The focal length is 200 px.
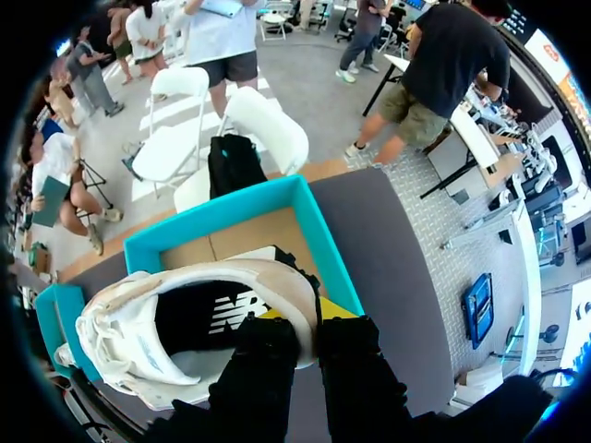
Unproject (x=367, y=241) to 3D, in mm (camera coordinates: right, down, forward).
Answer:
(156, 37, 490)

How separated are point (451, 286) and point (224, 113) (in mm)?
2093

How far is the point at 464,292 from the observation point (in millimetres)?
1400

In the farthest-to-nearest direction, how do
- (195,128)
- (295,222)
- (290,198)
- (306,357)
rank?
(195,128) → (295,222) → (290,198) → (306,357)

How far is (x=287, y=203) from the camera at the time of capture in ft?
1.45

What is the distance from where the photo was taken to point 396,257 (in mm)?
492

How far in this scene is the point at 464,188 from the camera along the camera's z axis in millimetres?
1486

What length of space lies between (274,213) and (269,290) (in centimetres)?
37.1

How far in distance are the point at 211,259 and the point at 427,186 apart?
191.8 centimetres

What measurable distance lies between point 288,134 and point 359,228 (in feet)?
1.10

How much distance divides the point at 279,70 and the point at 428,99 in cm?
191.9

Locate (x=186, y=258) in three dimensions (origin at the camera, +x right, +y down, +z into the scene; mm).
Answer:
(-279, 74, 382)

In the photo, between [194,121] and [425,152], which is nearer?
[194,121]

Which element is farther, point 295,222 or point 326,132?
point 326,132

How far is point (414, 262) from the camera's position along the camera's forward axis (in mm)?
499

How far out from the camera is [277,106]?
5.204 feet

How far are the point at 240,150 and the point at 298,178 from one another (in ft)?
1.51

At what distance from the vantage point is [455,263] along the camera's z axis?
1462 millimetres

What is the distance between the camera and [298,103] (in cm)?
163.8

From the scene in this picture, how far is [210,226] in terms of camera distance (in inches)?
14.71

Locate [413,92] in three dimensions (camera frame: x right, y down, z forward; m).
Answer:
(0.563, -0.720, 0.743)

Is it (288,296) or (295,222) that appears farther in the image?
(295,222)

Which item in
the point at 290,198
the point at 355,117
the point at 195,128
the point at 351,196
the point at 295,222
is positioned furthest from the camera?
the point at 355,117
